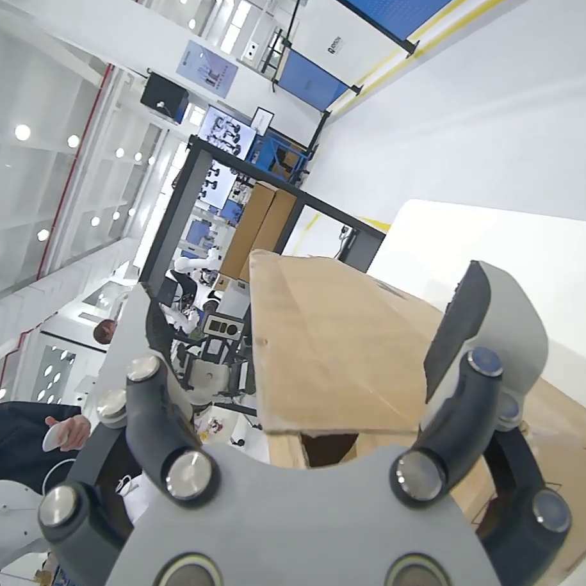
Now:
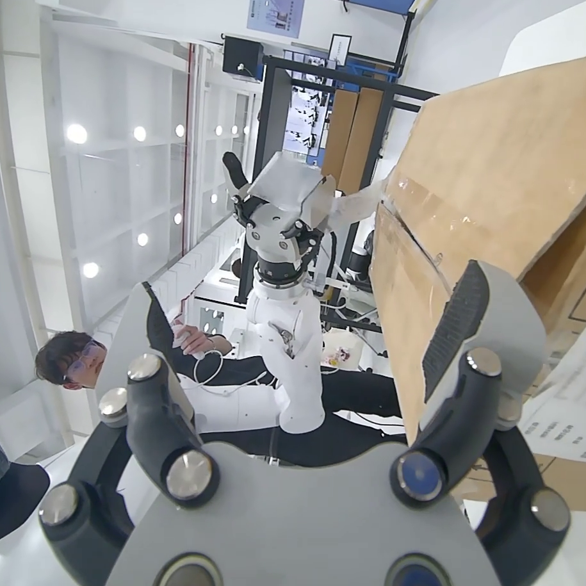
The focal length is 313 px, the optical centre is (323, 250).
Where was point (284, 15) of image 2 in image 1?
[215, 74]
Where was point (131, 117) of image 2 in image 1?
[17, 113]
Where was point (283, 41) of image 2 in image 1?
[210, 96]
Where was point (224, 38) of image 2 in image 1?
[150, 73]
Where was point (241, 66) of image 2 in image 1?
[161, 104]
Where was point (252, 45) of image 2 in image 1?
[177, 89]
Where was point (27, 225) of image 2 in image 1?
out of view
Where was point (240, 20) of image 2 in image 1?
[171, 63]
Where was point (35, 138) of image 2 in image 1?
out of view
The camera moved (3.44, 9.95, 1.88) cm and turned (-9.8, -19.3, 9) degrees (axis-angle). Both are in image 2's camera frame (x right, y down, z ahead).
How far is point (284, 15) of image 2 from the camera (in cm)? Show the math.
Match in image 1: (215, 74)
Lens distortion: too large to triangulate
Depth ≈ 357.2 cm
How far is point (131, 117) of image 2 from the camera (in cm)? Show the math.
Match in image 1: (17, 113)
Lens distortion: too large to triangulate
Depth ≈ 425.6 cm
